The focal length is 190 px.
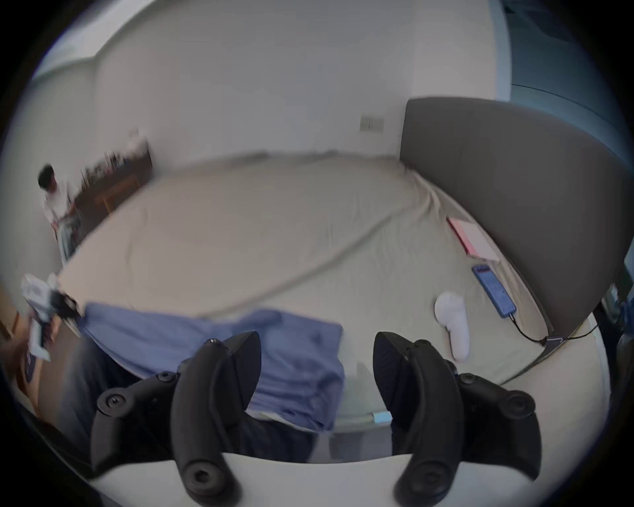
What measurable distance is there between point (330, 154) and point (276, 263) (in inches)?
44.84

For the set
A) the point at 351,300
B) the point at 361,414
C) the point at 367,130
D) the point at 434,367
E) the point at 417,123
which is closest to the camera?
the point at 434,367

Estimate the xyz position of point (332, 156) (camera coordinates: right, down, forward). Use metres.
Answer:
(0.104, -0.670, 1.181)

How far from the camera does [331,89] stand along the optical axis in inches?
38.01

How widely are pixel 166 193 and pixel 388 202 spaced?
1099 millimetres

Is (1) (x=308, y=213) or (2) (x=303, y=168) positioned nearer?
(1) (x=308, y=213)

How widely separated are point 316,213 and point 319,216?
0.020 meters

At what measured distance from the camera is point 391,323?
0.294m

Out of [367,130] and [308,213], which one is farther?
[367,130]

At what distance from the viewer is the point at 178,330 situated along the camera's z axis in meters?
0.261

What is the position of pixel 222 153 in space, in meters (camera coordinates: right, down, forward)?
(-0.763, -0.813, 1.254)

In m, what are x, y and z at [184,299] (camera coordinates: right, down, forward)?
(-0.271, 0.093, 0.316)

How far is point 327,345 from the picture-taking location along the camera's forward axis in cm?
26.1

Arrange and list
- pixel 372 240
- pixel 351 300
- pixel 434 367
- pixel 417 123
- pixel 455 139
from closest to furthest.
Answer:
pixel 434 367
pixel 351 300
pixel 372 240
pixel 455 139
pixel 417 123

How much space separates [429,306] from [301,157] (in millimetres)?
1168

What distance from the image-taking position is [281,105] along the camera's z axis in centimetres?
103.8

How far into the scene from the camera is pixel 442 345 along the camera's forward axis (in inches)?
9.95

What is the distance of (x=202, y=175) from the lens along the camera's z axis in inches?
37.58

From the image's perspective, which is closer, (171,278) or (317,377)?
(317,377)

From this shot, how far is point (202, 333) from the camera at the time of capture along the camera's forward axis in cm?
26.4

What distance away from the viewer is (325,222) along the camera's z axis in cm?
52.4

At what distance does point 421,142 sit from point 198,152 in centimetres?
166.5

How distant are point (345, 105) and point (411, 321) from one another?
1.384 meters
